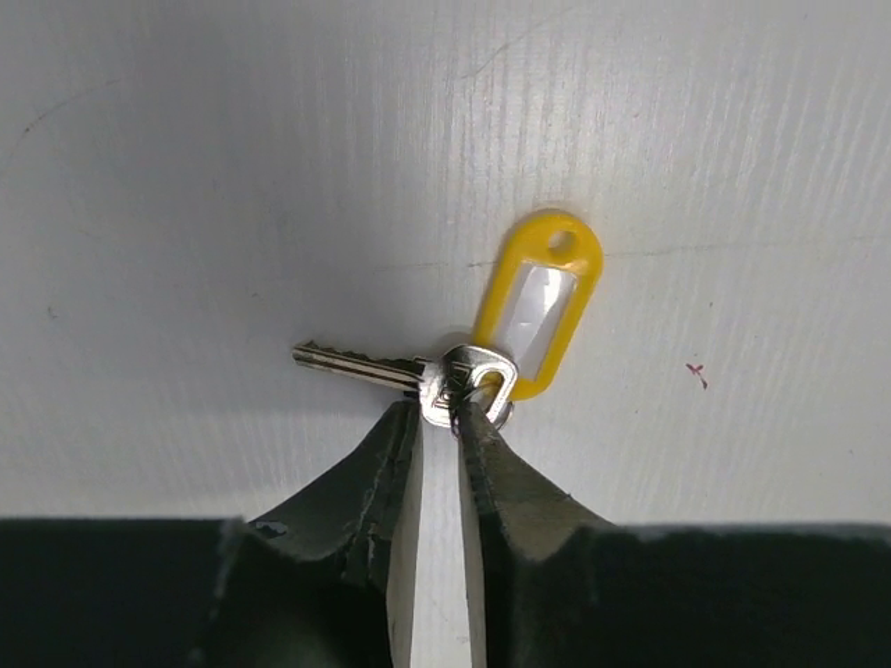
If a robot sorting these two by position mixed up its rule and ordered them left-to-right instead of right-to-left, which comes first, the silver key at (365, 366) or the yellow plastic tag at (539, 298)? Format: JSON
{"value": "the silver key"}
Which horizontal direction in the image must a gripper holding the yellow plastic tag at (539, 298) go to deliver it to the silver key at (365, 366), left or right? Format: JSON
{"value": "left"}
